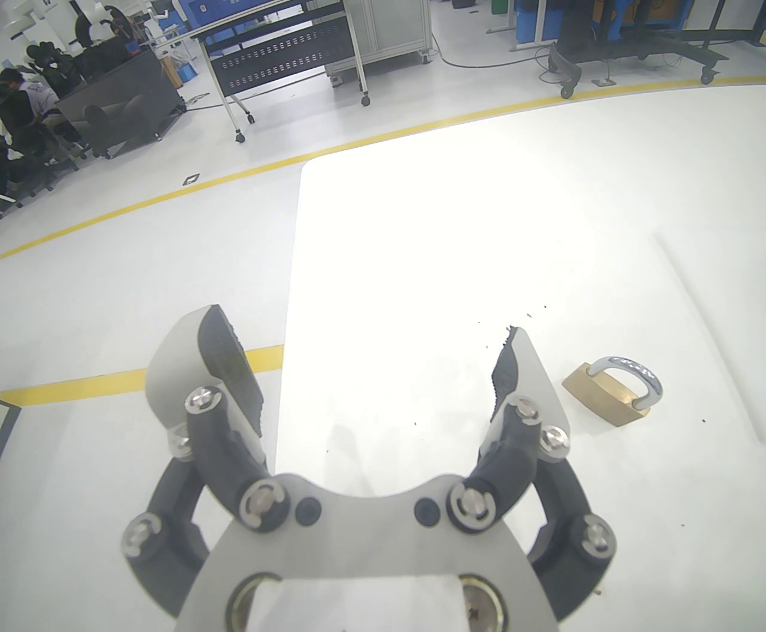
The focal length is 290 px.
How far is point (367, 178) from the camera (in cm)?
40.5
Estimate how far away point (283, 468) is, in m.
0.223
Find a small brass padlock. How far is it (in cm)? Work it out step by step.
Location: (596, 389)
Edges: (591, 364), (646, 414)
Size in pixels = √((646 - 591)² + (414 - 364)²) = 74 px
Real size ≈ 4.5 cm
Distance = focal length · real size / size in pixels = 290 · 4.5 / 74 = 17.6 cm
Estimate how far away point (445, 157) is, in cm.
39.5
